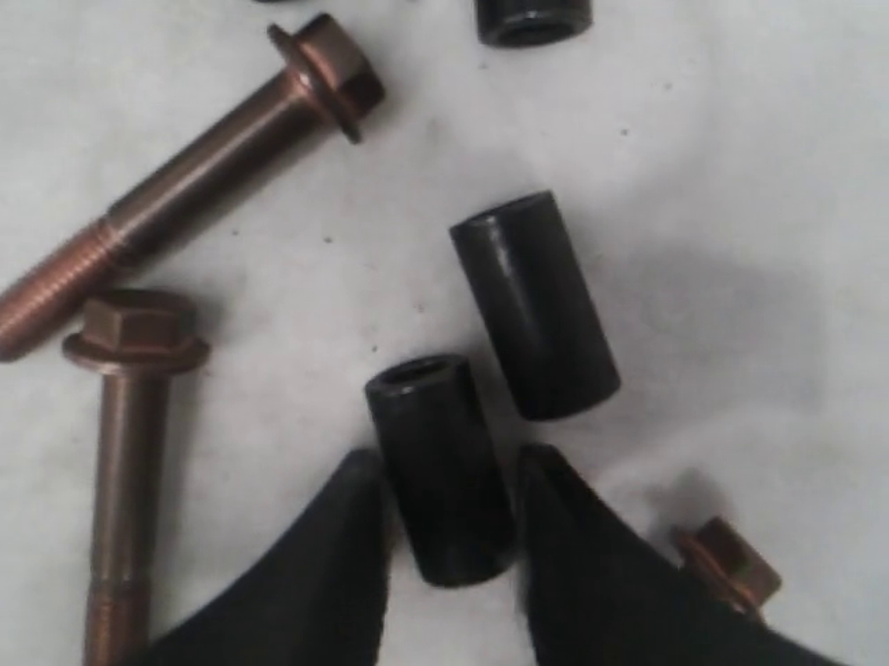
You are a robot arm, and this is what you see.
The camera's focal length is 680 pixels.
1. what depth is the cloth located at (723, 210) at
Report lengths in mm.
123mm
2. Compute the depth of the sleeve located at (432, 479) in camera coordinates. Report lengths in mm.
104mm
3. Looking at this picture, how long is the sleeve located at (432, 479)? Report lengths in mm.
36mm
4. Taking depth into account, what's the distance between the sleeve located at (432, 479) and the cloth located at (723, 210)? Report lengths in mm.
70mm
